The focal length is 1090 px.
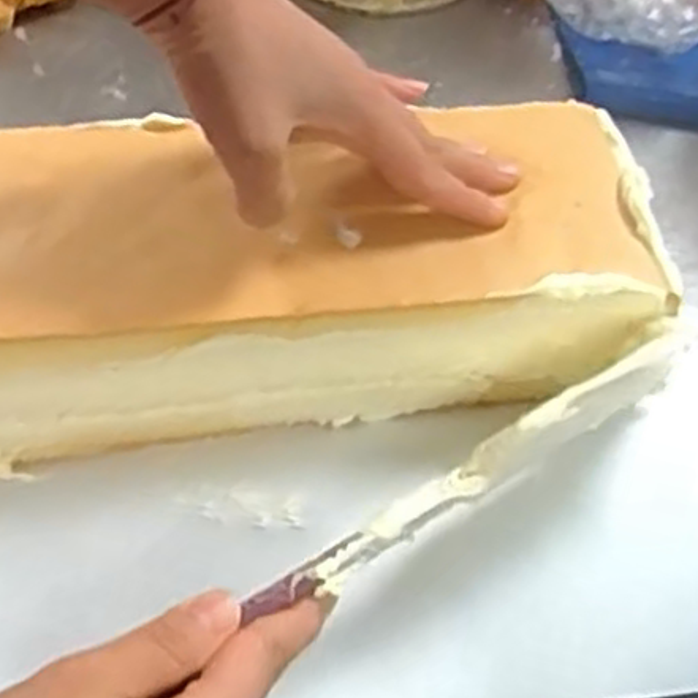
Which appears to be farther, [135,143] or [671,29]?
[671,29]

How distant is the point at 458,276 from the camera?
1.337 feet

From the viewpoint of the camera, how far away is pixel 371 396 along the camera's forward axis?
44.1cm

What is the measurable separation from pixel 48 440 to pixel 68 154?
0.378ft

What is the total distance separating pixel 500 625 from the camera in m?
0.39

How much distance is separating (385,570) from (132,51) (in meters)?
0.37

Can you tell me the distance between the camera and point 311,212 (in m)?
0.42

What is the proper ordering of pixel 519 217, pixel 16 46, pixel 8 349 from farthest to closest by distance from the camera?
1. pixel 16 46
2. pixel 519 217
3. pixel 8 349

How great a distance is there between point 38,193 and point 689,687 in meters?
0.30

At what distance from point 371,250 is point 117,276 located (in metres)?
0.09

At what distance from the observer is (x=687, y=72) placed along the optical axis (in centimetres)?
61.3

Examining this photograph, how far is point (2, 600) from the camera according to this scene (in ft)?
1.31

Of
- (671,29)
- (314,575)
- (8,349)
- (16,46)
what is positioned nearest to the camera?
(314,575)

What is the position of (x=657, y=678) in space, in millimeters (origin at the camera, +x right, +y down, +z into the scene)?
(109, 116, 380)

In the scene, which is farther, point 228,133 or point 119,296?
point 119,296

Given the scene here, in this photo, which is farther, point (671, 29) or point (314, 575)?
point (671, 29)

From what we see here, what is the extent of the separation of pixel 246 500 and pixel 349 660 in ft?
0.25

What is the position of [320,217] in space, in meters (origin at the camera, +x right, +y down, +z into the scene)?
(-0.011, -0.051, 0.422)

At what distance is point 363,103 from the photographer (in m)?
0.39

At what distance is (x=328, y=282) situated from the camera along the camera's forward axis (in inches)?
15.88

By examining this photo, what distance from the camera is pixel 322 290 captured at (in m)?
0.40

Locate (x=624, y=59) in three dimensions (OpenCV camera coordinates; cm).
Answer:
(15.8, -16.6, 62.2)

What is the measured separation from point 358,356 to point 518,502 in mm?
85
